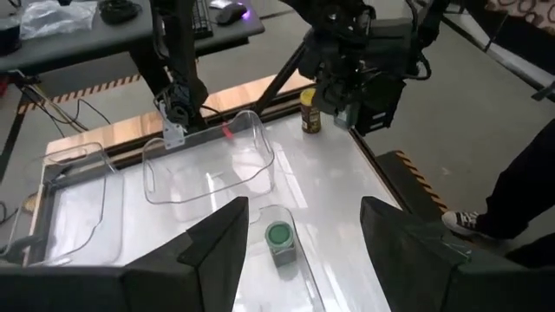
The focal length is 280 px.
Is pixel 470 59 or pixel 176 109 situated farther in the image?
pixel 470 59

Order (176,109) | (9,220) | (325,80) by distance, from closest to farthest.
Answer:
(325,80) → (176,109) → (9,220)

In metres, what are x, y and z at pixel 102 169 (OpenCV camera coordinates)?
(-0.437, 0.026, 0.688)

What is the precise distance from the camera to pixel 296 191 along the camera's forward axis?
2.023ft

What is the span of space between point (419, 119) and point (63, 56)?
186.4 centimetres

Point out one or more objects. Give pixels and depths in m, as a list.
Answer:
- oregano jar (279, 241): 0.440 m

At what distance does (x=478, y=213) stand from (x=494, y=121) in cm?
73.9

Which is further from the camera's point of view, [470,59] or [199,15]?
[470,59]

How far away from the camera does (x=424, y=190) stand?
149.8cm

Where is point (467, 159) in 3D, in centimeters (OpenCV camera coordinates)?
(109.9, 0.1, 162.9)

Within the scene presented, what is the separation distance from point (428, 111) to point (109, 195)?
190.6 centimetres

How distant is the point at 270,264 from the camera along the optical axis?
0.526 m

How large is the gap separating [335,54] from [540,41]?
235.3 centimetres

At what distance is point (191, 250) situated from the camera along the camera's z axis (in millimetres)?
65

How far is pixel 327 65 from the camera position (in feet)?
1.460

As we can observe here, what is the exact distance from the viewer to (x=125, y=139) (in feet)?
2.443

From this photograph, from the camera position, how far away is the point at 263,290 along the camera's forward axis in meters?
0.500

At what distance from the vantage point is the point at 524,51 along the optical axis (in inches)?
79.78
